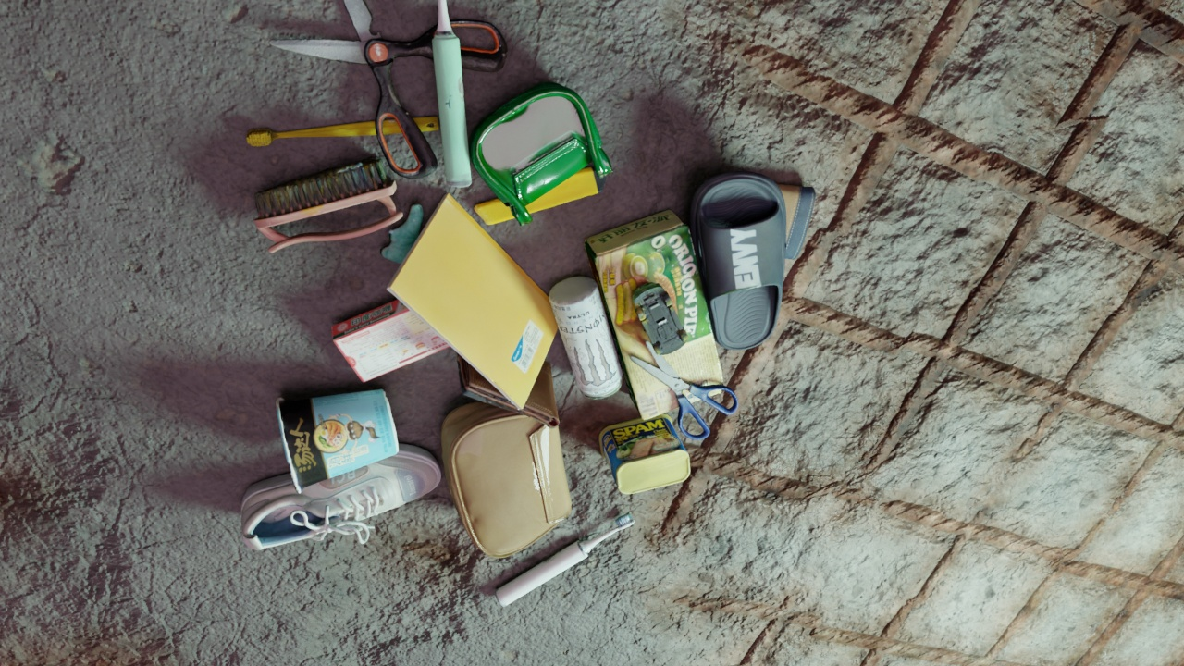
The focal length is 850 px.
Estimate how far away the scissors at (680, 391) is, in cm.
103.2
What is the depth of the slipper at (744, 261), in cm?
98.2
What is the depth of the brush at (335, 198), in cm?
86.8
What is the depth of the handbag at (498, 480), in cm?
105.5
